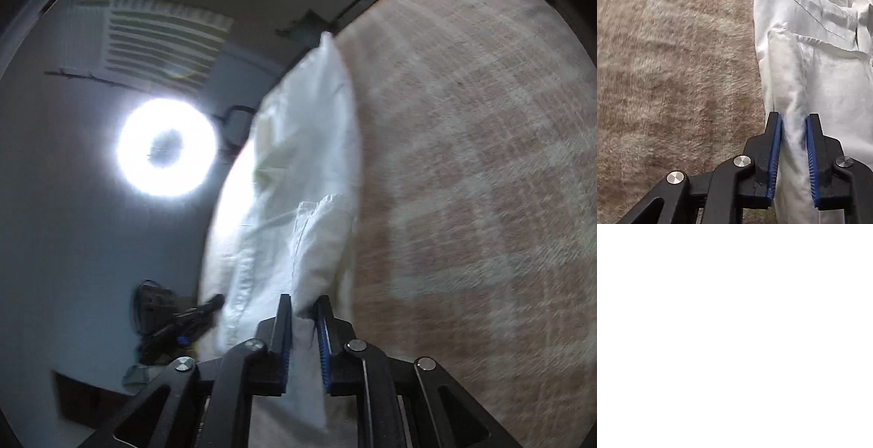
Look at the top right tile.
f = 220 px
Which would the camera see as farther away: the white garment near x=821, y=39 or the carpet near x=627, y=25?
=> the white garment
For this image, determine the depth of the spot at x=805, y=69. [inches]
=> about 5.8 in
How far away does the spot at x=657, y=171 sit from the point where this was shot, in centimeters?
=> about 10.4 cm
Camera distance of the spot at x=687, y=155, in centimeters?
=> about 11.3 cm
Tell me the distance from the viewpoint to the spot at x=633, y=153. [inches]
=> about 4.0 in
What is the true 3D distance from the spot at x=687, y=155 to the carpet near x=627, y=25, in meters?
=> about 0.079 m
